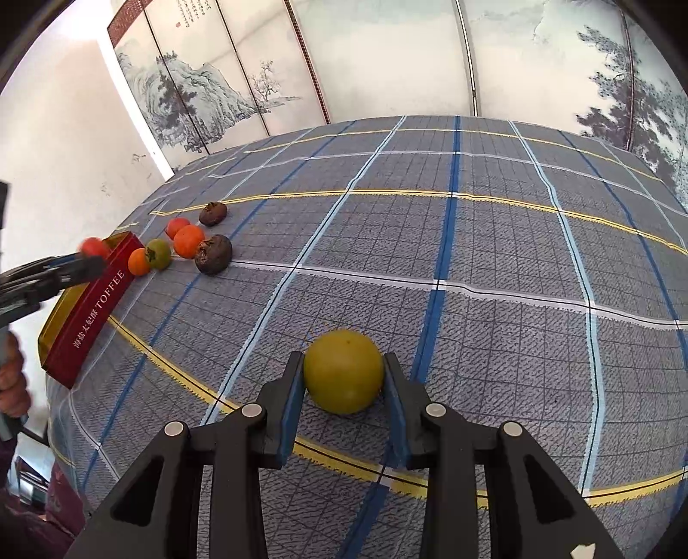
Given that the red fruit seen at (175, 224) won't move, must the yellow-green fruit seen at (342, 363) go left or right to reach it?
left
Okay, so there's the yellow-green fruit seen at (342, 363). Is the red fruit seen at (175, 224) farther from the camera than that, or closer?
farther
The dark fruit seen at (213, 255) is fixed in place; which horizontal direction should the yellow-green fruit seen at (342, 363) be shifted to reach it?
left
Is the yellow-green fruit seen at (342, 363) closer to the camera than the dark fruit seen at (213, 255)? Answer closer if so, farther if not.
closer
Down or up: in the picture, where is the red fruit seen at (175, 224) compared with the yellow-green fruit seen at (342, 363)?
up
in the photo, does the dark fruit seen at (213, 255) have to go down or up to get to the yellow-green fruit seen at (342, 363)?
down
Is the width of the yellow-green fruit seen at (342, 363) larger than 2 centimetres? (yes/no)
yes
